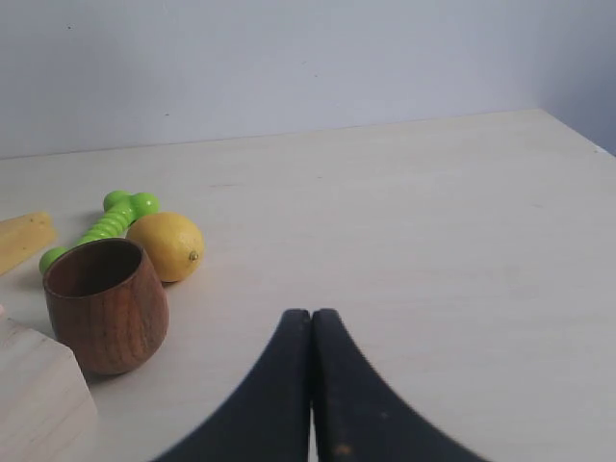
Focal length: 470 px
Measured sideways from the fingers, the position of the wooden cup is 0.123 m left.
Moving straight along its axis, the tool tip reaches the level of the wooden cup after 0.153 m.
